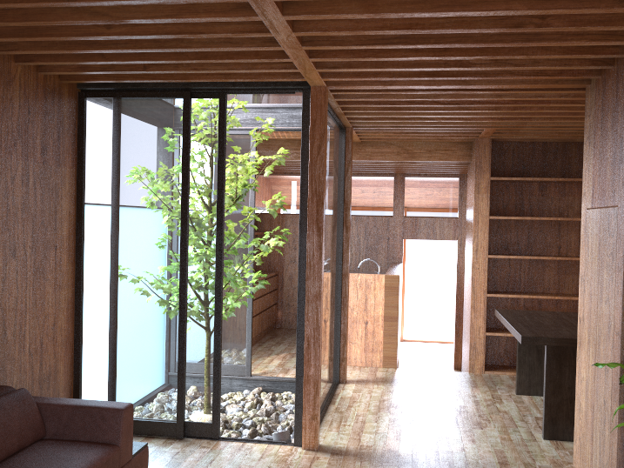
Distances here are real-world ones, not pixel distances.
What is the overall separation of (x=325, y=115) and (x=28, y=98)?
1776 mm

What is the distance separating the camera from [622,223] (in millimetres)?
3841

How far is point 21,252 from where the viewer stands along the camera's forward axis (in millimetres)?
4362

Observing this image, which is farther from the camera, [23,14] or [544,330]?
[544,330]

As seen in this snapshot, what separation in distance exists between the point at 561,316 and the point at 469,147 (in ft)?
7.44

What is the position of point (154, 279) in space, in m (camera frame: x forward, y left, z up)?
(5.03, 1.04, -0.30)

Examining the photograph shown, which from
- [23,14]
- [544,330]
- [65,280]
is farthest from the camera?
[544,330]

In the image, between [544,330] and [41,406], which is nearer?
[41,406]

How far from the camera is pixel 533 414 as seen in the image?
6.01 meters

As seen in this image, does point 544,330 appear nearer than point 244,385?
Yes

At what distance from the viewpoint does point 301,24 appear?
3.47 metres

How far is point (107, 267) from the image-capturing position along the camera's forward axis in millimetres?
5070

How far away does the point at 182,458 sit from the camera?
15.1 ft

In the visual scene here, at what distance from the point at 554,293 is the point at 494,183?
1258 millimetres

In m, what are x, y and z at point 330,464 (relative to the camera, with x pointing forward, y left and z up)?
(4.61, -0.11, -1.38)

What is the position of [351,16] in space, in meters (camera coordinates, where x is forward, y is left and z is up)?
(3.20, -0.16, 0.89)

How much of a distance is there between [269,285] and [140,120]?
492 cm

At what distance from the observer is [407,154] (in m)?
8.11

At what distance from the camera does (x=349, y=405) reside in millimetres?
6098

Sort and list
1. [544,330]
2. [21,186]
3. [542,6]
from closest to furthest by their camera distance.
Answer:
[542,6]
[21,186]
[544,330]

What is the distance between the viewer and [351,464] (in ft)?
15.2

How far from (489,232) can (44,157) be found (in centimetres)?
481

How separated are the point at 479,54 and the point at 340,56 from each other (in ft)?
2.28
